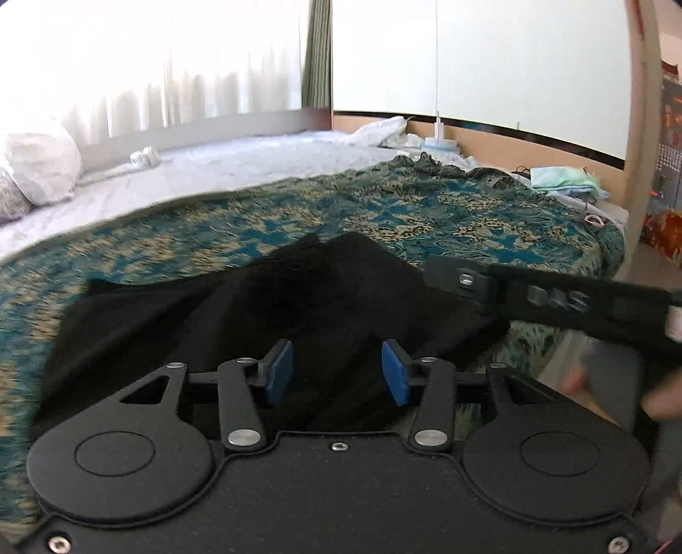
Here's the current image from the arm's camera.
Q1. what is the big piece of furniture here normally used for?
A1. it's normally used for sleeping or resting on.

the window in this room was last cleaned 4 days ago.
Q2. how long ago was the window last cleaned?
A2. it was last cleaned 4 days ago.

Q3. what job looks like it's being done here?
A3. it looks like a black cloth is being folded or arranged on a bed.

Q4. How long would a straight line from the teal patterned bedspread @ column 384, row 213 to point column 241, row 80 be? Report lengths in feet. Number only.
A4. 5.1

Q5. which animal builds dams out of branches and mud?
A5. a beaver

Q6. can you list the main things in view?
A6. bed, patterned bedspread, black cloth, curtains, plastic bag, gripper

